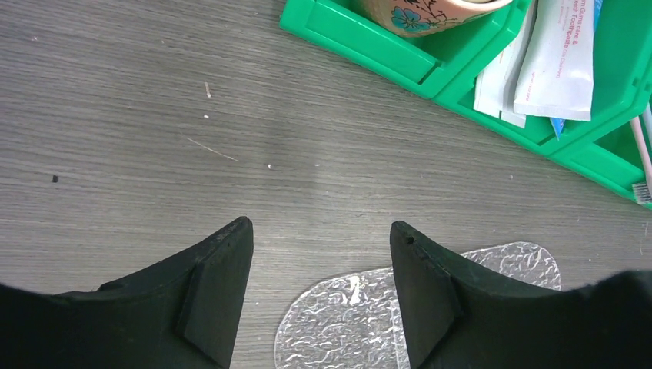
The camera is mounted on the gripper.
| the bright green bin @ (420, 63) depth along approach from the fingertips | 12.3 cm |
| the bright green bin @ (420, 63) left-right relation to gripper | right |
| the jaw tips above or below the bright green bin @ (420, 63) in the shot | below |
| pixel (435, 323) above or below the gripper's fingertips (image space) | below |
